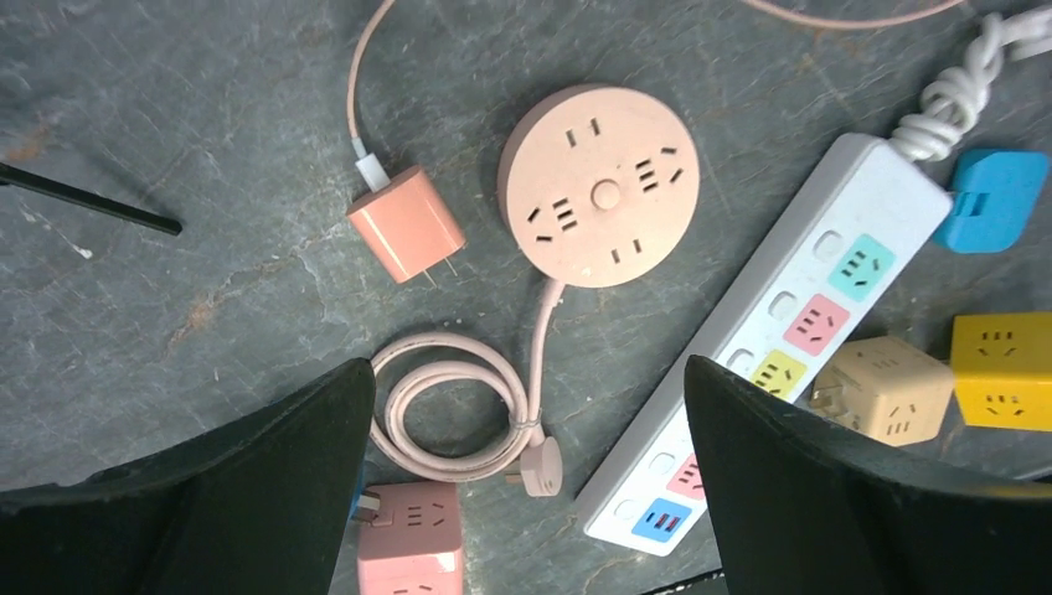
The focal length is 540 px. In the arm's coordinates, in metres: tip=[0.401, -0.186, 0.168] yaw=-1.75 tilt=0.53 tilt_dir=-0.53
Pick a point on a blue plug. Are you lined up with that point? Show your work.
Blue plug: at (999, 179)
Going straight down, the gripper lands at: (472, 228)
Gap right in the image ≈ 0.324 m
Gap up in the image ≈ 0.016 m
Image right, in the arm's axes = (cos(yaw), sin(yaw)) = (cos(-1.75), sin(-1.75)) = (-0.178, -0.984)
Image up, in the arm's axes = (-sin(yaw), cos(yaw)) = (0.984, -0.178)
Move = gap right · image right + gap up · image up = 0.324 · (-0.178, -0.984) + 0.016 · (0.984, -0.178) = (-0.042, -0.322) m
New position = tip + move = (0.401, -0.186) + (-0.042, -0.322) = (0.359, -0.508) m
Distance to move = √((-0.042)² + (-0.322)²) = 0.325 m
Lined up (within 0.02 m)? 0.325 ≥ 0.02, so no
